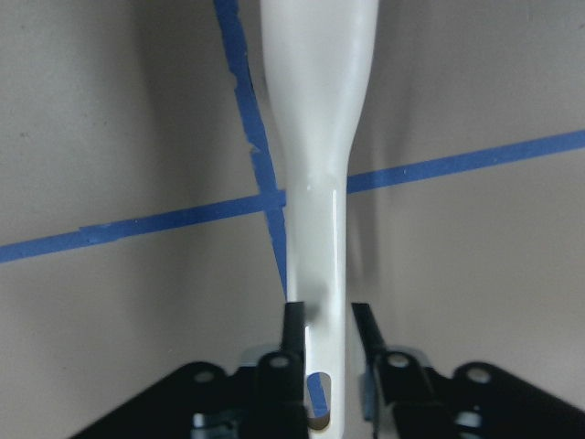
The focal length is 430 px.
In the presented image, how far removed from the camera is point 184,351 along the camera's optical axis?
270mm

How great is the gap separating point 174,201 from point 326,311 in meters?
0.101

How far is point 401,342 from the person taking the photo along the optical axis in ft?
0.912

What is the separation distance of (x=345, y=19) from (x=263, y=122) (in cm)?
7.4

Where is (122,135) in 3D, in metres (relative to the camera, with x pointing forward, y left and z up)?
(0.205, 0.085, 0.040)

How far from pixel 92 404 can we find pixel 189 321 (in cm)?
9.9

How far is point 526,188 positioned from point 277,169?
0.136 metres

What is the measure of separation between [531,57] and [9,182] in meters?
0.260

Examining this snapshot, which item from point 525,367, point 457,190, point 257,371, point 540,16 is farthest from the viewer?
point 525,367

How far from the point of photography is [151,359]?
27.1 cm

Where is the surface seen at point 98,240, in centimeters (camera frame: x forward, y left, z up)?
(23.0, 10.8, -1.2)

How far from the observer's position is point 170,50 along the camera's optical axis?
0.189 meters

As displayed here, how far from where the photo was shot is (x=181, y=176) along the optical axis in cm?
21.6

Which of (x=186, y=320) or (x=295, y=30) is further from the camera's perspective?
(x=186, y=320)

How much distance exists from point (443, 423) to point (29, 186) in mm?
215

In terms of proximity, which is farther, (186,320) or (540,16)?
(186,320)

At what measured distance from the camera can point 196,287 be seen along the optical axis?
0.814ft

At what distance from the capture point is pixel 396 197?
0.229m

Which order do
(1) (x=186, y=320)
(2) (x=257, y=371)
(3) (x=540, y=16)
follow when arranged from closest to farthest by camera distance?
(2) (x=257, y=371) → (3) (x=540, y=16) → (1) (x=186, y=320)

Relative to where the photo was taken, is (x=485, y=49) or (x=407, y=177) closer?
(x=485, y=49)

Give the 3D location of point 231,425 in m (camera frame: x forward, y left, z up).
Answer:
(0.094, 0.015, -0.046)

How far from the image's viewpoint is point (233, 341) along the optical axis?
26.9cm

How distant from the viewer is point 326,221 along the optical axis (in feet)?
0.545
